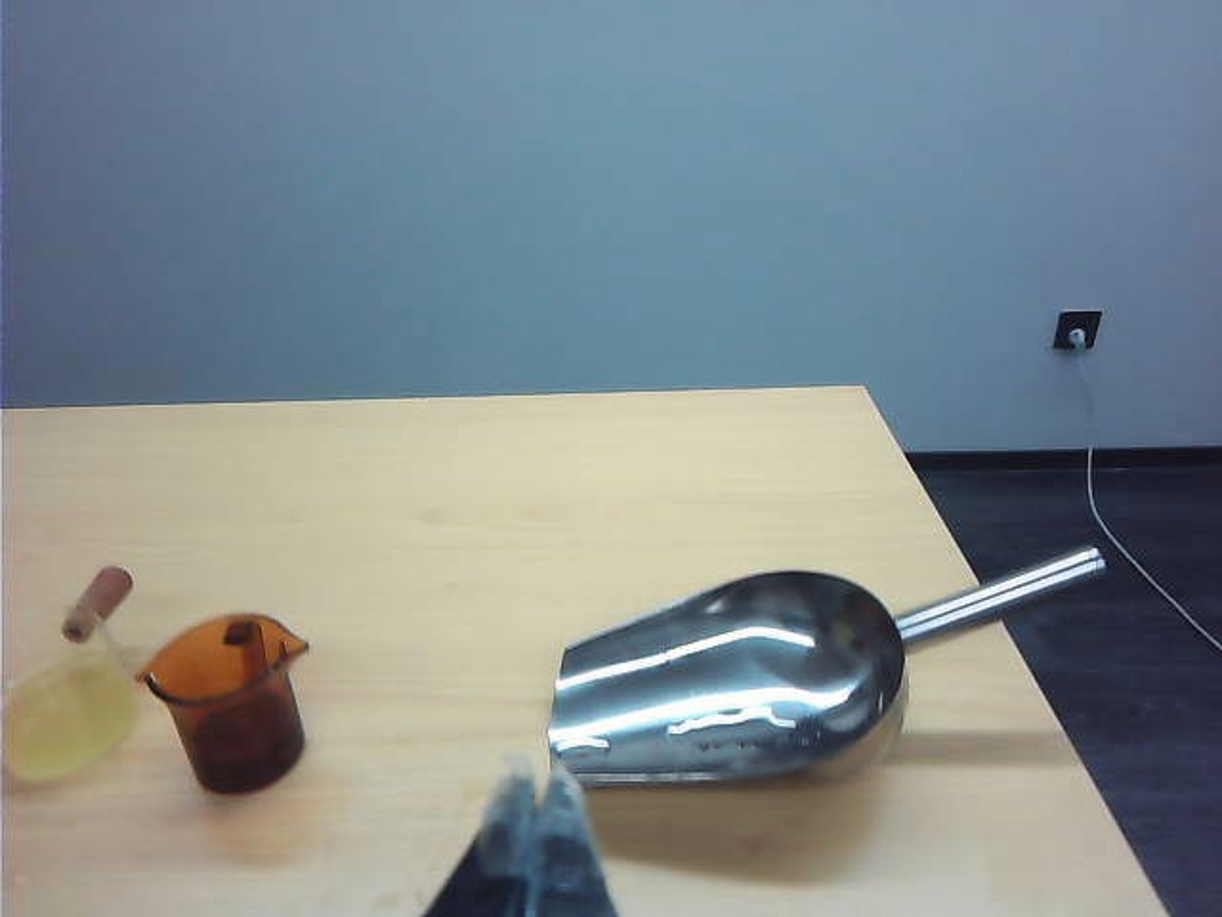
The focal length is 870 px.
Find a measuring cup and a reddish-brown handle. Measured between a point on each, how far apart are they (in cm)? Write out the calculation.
Measuring cup: pixel (222, 682), depth: about 41.2 cm
Reddish-brown handle: pixel (107, 591), depth: about 46.5 cm
Offset in the image plane: about 9.2 cm
Depth offset = 46.5 - 41.2 = 5.3 cm
Straight-line distance = sqrt(offset in the image plane^2 + depth offset^2) = sqrt(9.2^2 + 5.3^2) = 10.6 cm
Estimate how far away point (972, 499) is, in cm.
203.2
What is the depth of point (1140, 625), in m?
1.631
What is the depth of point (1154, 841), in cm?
122.1
